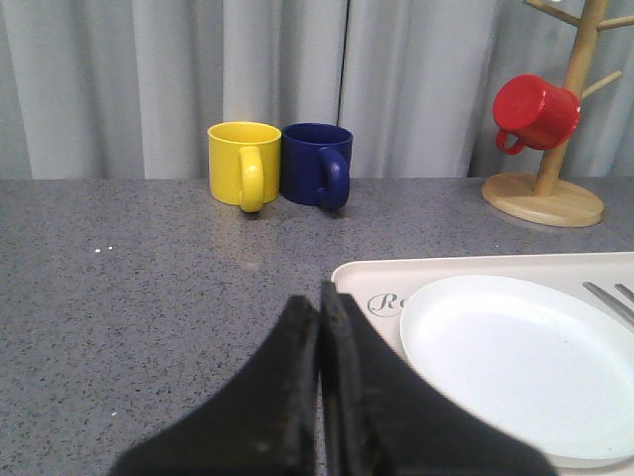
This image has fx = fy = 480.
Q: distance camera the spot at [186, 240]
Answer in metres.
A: 0.509
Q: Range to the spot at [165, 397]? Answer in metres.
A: 0.323
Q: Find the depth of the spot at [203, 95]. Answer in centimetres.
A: 63.7
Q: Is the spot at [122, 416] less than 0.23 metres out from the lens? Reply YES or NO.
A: NO
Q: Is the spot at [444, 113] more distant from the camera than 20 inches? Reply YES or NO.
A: YES
